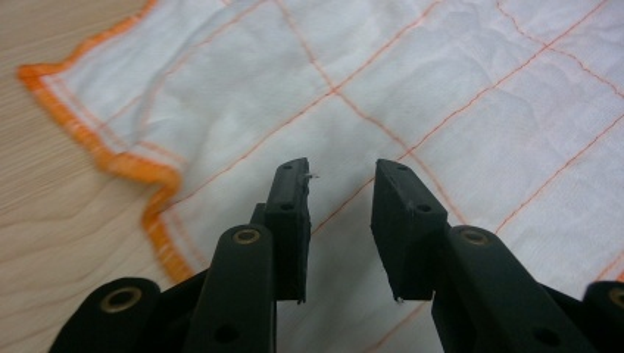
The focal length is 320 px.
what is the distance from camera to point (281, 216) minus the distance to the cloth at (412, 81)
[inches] -3.0 in
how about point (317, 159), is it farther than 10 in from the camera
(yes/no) no
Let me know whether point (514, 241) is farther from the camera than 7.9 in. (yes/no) no
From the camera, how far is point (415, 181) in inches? 3.4 in
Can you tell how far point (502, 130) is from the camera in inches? 5.4 in
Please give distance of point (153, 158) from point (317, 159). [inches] 2.7 in
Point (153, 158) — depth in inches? 5.2 in
